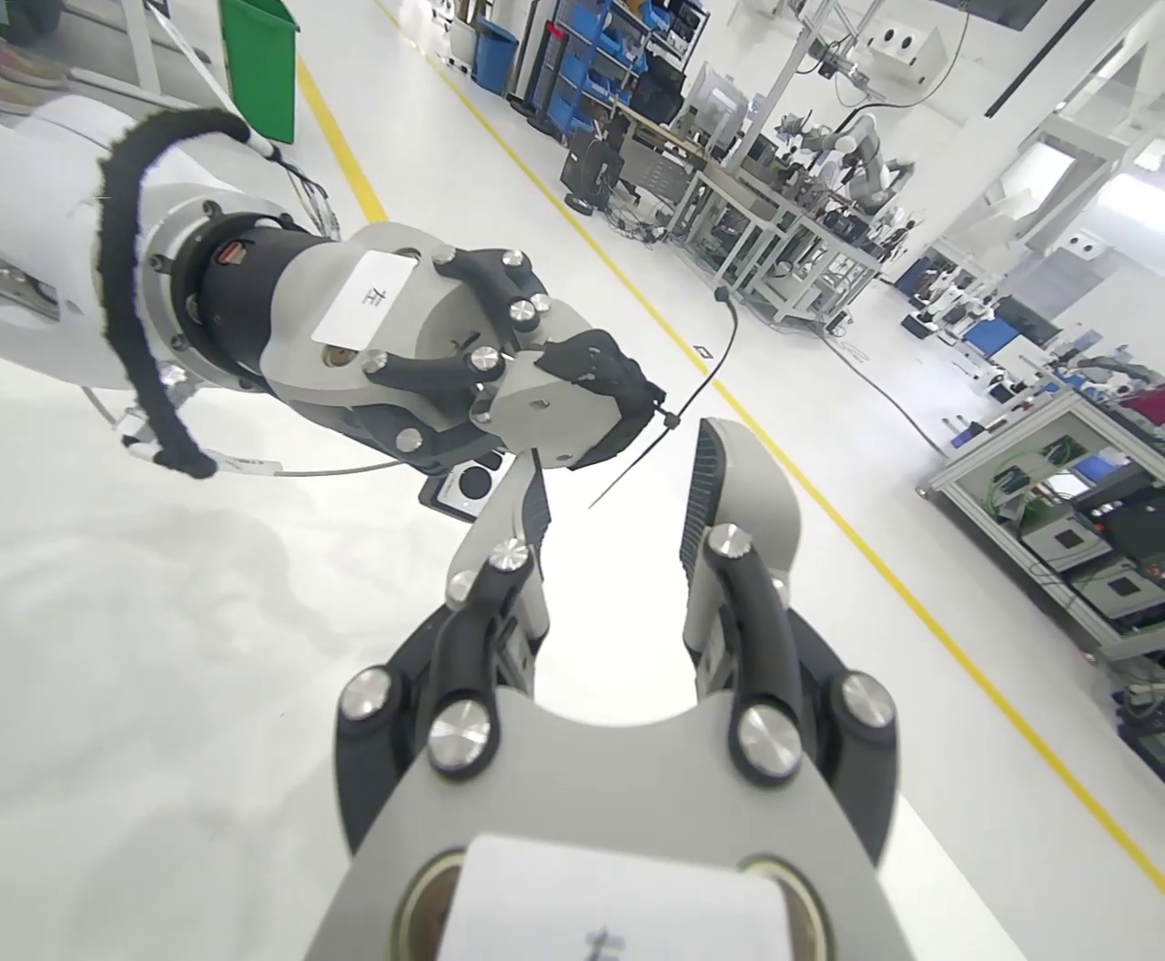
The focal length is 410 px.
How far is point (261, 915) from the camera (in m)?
0.18
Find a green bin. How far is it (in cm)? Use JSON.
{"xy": [260, 31], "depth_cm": 161.6}
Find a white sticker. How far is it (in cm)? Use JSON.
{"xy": [528, 899], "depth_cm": 4.3}
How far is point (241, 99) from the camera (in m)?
1.75
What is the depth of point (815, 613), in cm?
149.1
